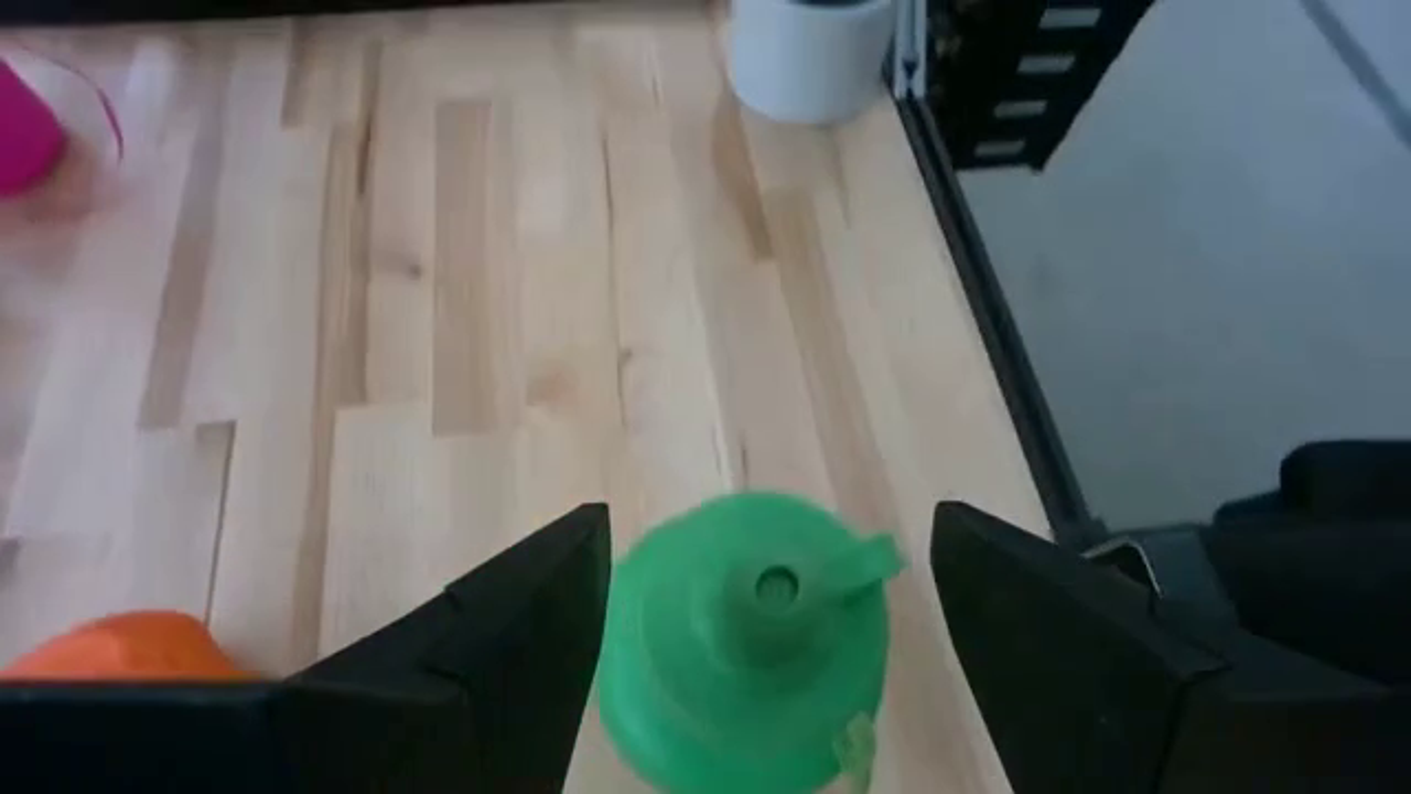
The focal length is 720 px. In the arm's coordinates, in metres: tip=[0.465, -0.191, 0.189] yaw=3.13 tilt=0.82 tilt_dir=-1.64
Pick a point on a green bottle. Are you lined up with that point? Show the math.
Green bottle: at (741, 662)
Spot straight below the gripper: (769, 545)
Gap right in the picture ~ -0.004 m
Gap up in the picture ~ -0.017 m
Picture right, in the arm's axes = (cos(yaw), sin(yaw)) = (cos(3.13), sin(3.13)) = (-1.000, 0.012)
Picture up, in the arm's axes = (-sin(yaw), cos(yaw)) = (-0.012, -1.000)
Move = gap right * picture right + gap up * picture up = -0.004 * (-1.000, 0.012) + (-0.017) * (-0.012, -1.000) = (0.004, 0.017) m
New position = tip + move = (0.465, -0.191) + (0.004, 0.017) = (0.469, -0.174) m
Length of the move = sqrt(0.004**2 + 0.017**2) = 0.017 m
Lined up (within 0.02 m)? 0.017 < 0.02, so yes
